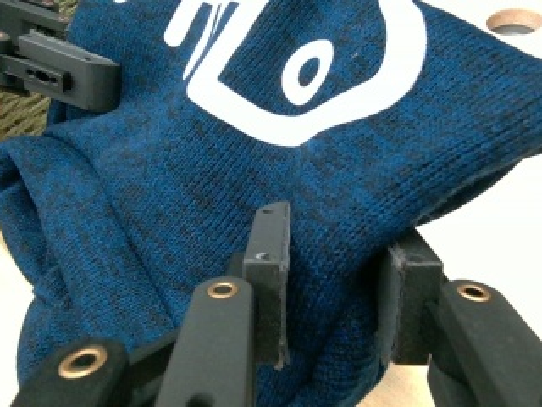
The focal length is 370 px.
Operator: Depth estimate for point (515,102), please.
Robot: 6.3 cm
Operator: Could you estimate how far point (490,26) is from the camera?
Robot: 35.1 cm
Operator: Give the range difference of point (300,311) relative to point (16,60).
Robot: -7.8 cm
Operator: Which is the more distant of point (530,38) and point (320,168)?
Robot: Point (530,38)
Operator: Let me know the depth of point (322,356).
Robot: 8.5 cm
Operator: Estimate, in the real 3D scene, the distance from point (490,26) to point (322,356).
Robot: 39.6 cm
